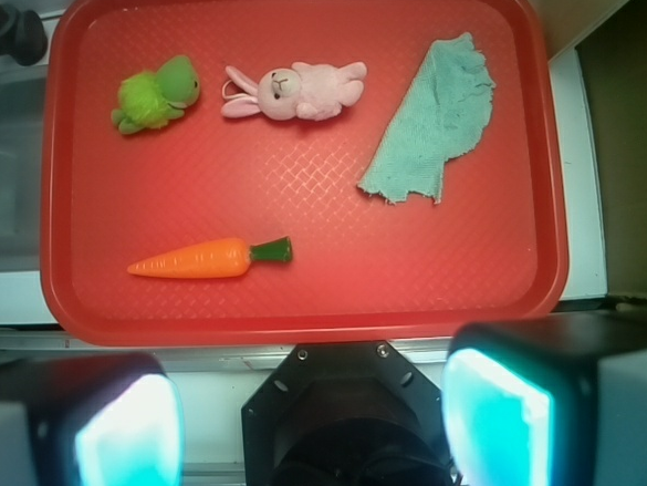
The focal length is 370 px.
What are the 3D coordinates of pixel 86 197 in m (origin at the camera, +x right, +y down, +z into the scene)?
(-0.185, -0.036, 0.274)

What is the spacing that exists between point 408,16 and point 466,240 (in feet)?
0.634

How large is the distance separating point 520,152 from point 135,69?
12.66 inches

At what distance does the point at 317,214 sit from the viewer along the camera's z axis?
0.928 ft

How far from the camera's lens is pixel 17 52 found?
0.882 feet

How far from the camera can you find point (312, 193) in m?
0.284

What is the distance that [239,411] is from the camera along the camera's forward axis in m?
0.271

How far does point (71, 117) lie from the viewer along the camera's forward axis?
0.276 metres

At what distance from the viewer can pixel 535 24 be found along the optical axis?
0.294 metres

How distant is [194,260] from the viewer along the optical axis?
0.258m

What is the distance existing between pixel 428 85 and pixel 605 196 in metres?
0.185

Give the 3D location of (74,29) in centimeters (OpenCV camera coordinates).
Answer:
(-20.5, -17.6, 27.7)

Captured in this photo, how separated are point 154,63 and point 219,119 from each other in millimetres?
73

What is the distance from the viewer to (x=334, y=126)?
289 millimetres

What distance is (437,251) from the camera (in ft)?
0.939

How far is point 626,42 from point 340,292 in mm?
306

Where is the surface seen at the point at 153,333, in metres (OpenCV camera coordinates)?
(-0.124, 0.066, 0.258)

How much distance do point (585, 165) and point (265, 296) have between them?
0.972 ft
